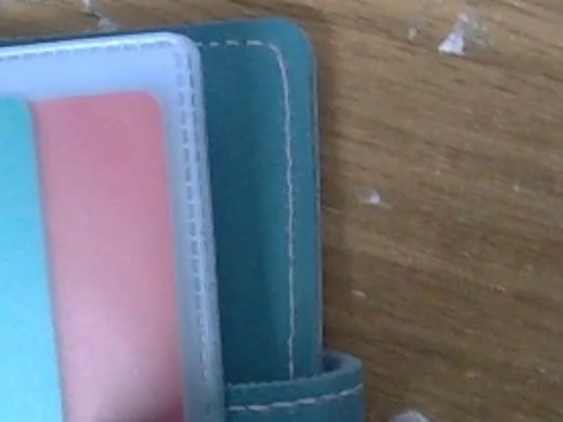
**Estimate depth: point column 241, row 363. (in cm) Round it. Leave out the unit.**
9

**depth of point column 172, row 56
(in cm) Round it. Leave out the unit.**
9

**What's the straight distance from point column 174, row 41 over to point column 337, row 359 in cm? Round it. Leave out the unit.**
4

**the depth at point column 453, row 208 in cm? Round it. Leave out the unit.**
10

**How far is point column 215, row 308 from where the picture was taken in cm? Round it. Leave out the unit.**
9

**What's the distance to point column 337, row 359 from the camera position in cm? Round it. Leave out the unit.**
10

